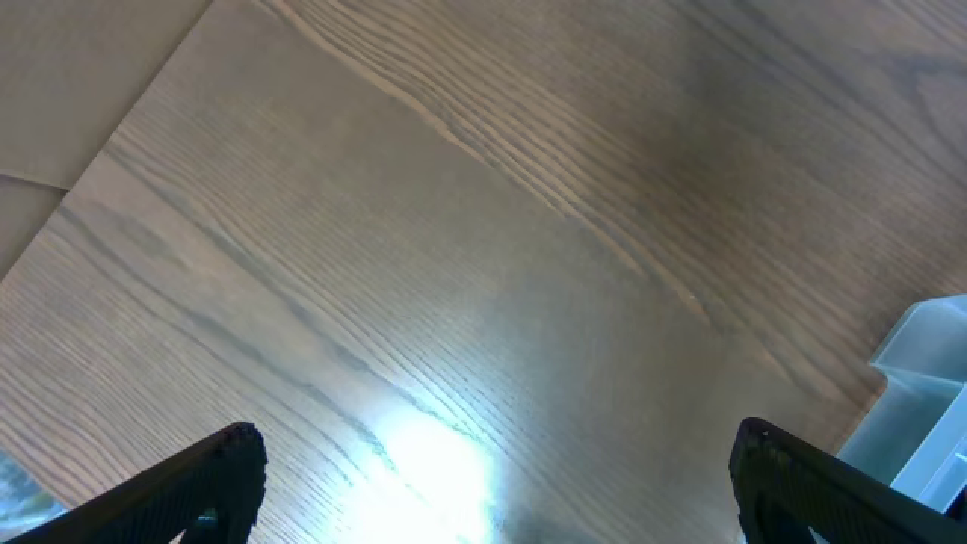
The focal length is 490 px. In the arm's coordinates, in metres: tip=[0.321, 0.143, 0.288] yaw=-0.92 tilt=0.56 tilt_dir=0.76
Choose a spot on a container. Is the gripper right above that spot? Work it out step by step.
Container: pixel (929, 396)
Going straight down, the gripper lands at: (511, 352)
Gap right in the picture ≈ 0.279 m
Gap up in the picture ≈ -0.024 m
Picture right, in the arm's axes = (cos(yaw), sin(yaw)) = (cos(-0.92), sin(-0.92)) = (0.606, -0.796)
Picture up, in the arm's axes = (-sin(yaw), cos(yaw)) = (0.796, 0.606)
Move = gap right * picture right + gap up * picture up = 0.279 * (0.606, -0.796) + (-0.024) * (0.796, 0.606) = (0.150, -0.237) m
Target = tip + move = (0.321, 0.143) + (0.150, -0.237) = (0.471, -0.094) m
Distance to move = sqrt(0.150^2 + (-0.237)^2) = 0.280 m
Lined up (within 0.02 m)? 0.280 >= 0.02, so no
